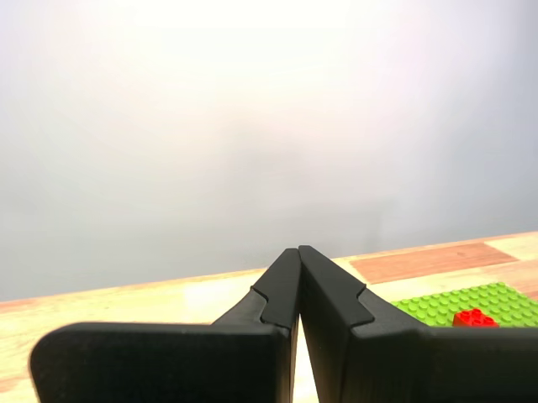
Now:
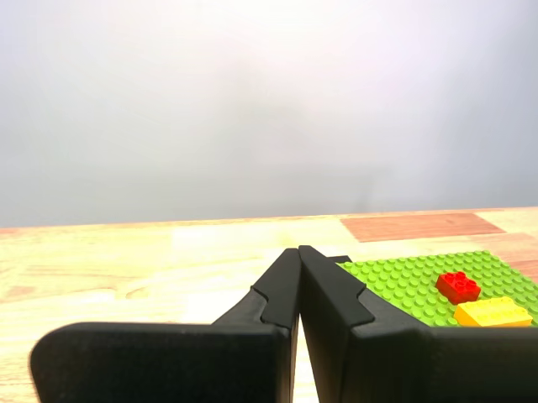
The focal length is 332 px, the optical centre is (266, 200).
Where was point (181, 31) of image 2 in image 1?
[183, 93]
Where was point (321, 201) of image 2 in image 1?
[331, 240]
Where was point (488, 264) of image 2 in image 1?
[505, 296]
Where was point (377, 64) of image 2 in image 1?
[370, 104]
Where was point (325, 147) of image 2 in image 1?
[329, 186]
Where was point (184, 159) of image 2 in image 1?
[192, 211]
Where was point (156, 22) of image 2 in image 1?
[159, 87]
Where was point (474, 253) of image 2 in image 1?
[489, 286]
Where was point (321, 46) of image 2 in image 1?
[315, 93]
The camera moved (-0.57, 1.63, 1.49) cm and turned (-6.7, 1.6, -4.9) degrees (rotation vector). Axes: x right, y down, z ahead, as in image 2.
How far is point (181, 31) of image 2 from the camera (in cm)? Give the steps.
Same point in image 1: (183, 93)
Lens distortion: small
Without the rotation = (183, 93) rotated by (6.7, -1.6, 4.9) degrees = (181, 40)
Disparity in y = 40 - 31 = 9 px, too small to triangulate
Estimated depth ≈ 85.2 cm
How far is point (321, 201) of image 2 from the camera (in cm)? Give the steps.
Same point in image 1: (331, 240)
Lens distortion: small
Without the rotation = (331, 240) rotated by (6.7, -1.6, 4.9) degrees = (319, 206)
Disparity in y = 206 - 201 = 5 px, too small to triangulate
Estimated depth ≈ 116.6 cm
